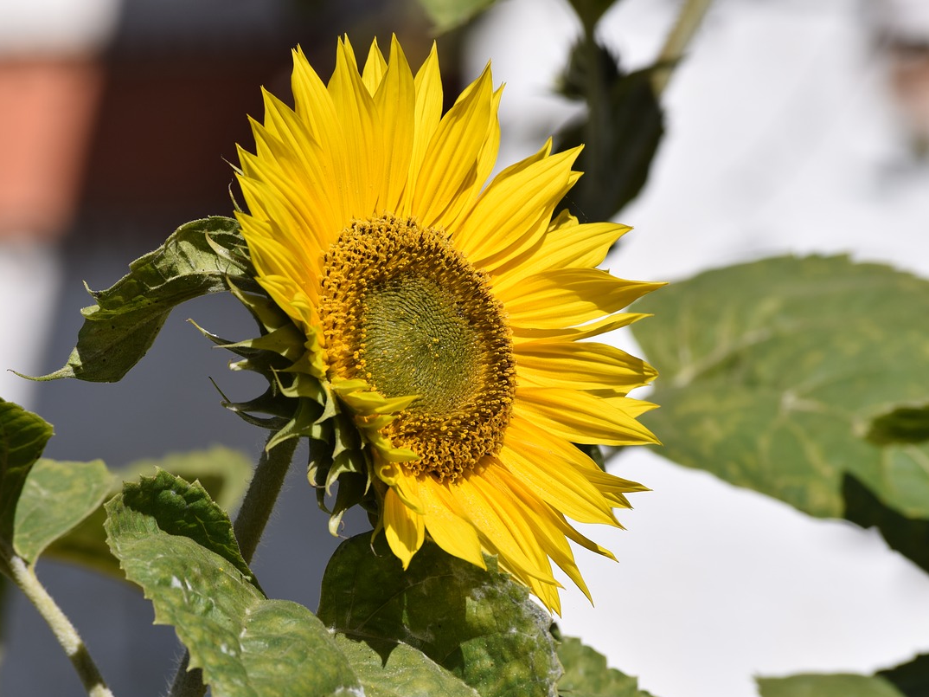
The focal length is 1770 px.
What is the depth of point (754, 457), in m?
0.744
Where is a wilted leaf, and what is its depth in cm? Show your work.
Location: (156, 297)
Edges: (40, 379), (237, 226)
Size in pixels = √((237 - 40)² + (379 - 226)²) = 249 px
Actual size ≈ 7.1 cm
Distance = focal length · actual size / size in pixels = 1770 · 7.1 / 249 = 50.5 cm
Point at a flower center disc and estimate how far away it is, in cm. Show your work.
Location: (421, 339)
Edges: (357, 222), (481, 457)
Size in pixels = √((481 - 357)² + (457 - 222)²) = 266 px
Actual size ≈ 8.5 cm
Distance = focal length · actual size / size in pixels = 1770 · 8.5 / 266 = 56.6 cm
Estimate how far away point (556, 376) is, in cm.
58.3
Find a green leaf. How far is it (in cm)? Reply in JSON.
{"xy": [233, 619], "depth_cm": 48.8}
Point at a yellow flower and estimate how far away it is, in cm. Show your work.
Location: (438, 317)
Edges: (300, 51), (557, 610)
Size in pixels = √((557 - 300)² + (610 - 51)²) = 615 px
Actual size ≈ 19.3 cm
Distance = focal length · actual size / size in pixels = 1770 · 19.3 / 615 = 55.5 cm
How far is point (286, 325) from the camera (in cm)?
50.2
